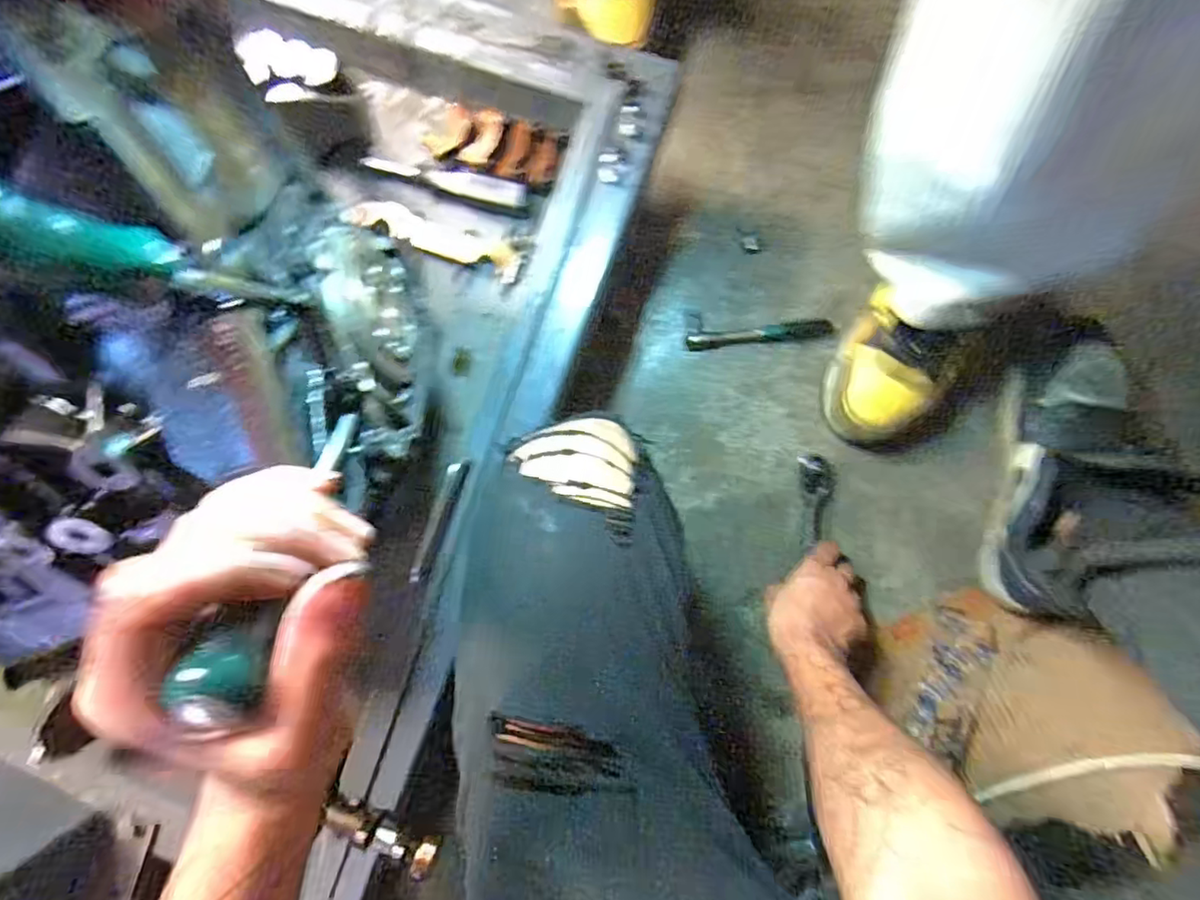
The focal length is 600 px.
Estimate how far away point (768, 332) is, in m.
0.598
